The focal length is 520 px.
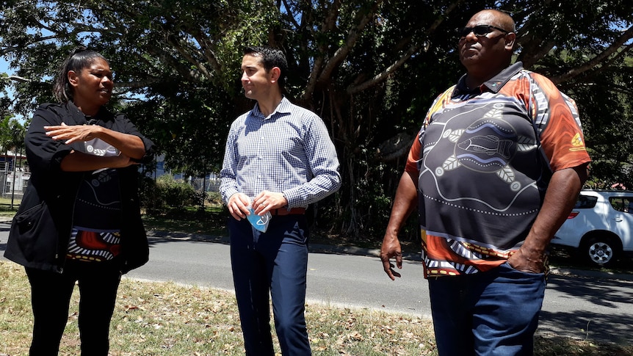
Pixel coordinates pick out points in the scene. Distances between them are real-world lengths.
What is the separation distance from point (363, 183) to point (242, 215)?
13.0 meters

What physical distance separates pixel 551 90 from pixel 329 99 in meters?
13.2

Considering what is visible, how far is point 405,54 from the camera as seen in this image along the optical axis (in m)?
13.0

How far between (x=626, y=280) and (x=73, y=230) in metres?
10.4

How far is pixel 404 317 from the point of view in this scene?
5199 mm

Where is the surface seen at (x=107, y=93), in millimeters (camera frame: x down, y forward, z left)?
(-446, 2766, 1104)

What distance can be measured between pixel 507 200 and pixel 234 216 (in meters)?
1.33

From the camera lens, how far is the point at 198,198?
82.1ft

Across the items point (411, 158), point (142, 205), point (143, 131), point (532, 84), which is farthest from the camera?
point (142, 205)

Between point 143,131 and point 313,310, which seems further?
point 143,131

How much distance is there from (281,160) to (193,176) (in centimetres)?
2168

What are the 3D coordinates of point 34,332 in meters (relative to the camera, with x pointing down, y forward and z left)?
(0.75, 2.56, 1.38)

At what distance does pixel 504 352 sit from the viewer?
196cm

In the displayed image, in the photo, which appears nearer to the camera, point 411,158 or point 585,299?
point 411,158

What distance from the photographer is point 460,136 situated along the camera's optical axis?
7.08 ft

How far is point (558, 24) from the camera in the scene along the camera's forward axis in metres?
9.60

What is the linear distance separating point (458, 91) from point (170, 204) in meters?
23.3

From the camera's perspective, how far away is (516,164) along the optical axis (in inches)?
79.9

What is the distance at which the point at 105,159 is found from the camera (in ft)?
8.45

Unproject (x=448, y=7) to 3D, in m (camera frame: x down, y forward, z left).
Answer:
(-4.14, 12.73, -3.21)

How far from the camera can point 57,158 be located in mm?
2418

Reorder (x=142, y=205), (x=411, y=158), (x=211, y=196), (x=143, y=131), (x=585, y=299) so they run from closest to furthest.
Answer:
1. (x=411, y=158)
2. (x=585, y=299)
3. (x=143, y=131)
4. (x=142, y=205)
5. (x=211, y=196)
